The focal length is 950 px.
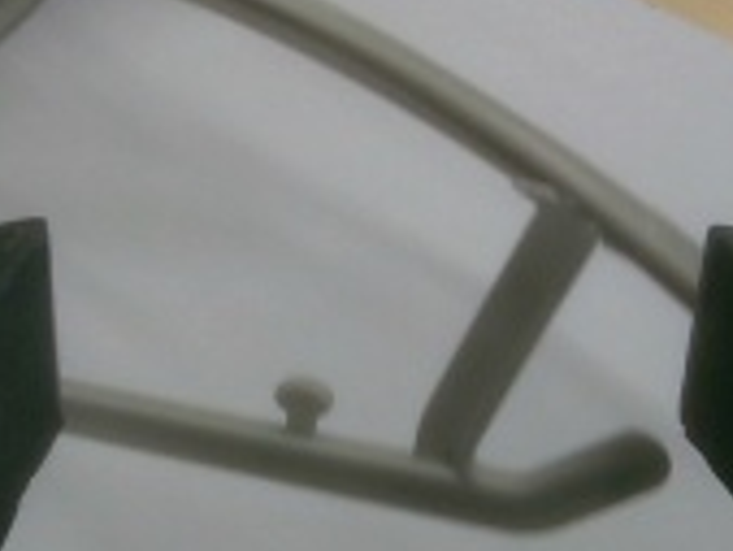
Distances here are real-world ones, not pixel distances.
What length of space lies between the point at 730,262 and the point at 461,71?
31.6 cm

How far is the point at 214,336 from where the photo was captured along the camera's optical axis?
30.1 centimetres

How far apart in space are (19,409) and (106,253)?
0.782 feet

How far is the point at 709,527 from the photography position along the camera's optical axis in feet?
0.92

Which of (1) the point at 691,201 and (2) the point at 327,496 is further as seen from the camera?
(1) the point at 691,201

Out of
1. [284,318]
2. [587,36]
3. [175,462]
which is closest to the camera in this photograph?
[175,462]

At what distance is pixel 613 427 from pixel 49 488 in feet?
0.55

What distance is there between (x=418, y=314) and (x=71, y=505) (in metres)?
0.12

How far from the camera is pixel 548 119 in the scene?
0.39 meters

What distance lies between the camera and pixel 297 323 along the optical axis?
308 mm

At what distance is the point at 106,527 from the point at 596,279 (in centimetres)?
18.3

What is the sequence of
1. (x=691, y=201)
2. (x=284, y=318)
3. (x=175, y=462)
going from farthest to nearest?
(x=691, y=201)
(x=284, y=318)
(x=175, y=462)

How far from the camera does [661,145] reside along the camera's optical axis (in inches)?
15.23

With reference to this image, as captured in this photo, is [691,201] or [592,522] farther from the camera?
[691,201]

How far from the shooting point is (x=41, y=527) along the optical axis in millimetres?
254

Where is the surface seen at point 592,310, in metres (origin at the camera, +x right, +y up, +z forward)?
(0.075, -0.011, 0.327)

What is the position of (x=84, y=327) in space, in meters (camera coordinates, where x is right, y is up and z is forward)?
(-0.090, -0.016, 0.297)

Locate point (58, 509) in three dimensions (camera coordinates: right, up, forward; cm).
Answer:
(-8.5, -6.4, 25.7)

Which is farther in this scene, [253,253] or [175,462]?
[253,253]

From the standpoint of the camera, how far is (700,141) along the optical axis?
391 mm

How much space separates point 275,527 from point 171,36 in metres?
0.23

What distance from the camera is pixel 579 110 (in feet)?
1.29

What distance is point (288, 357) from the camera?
0.981ft
